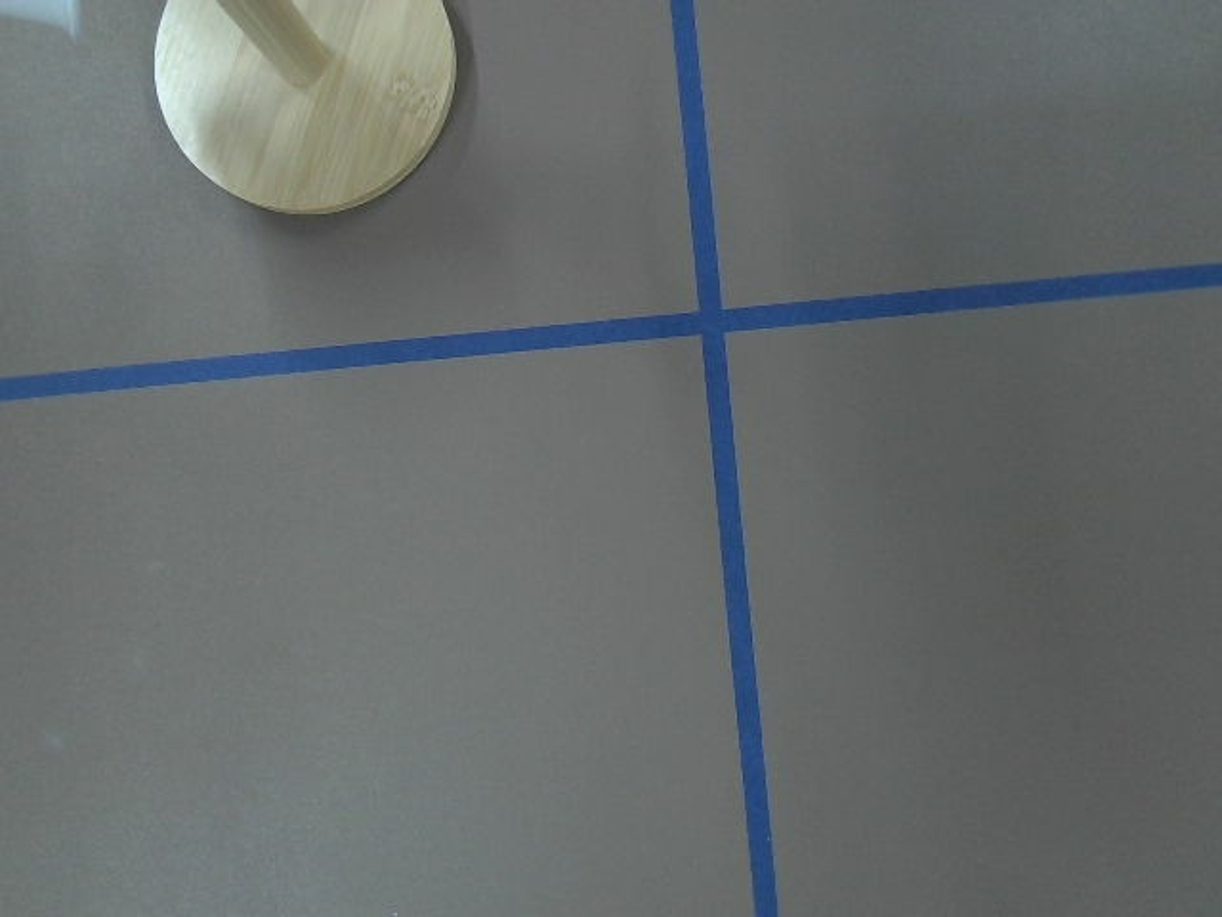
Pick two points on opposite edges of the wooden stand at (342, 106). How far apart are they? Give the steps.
Physical span ≈ 12.1 cm
Endpoints: (163, 106), (447, 106)
Apparent span = 447 - 163 = 284 px
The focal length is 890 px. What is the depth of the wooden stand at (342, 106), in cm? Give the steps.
Depth = focal length · physical span / apparent span = 890 · 12.1 / 284 = 37.9 cm
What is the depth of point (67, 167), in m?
0.39
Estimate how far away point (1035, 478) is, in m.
0.38
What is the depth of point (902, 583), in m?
0.38
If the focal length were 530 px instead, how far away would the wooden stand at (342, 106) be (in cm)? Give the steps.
Depth = focal length · physical span / apparent span = 530 · 12.1 / 284 = 22.6 cm
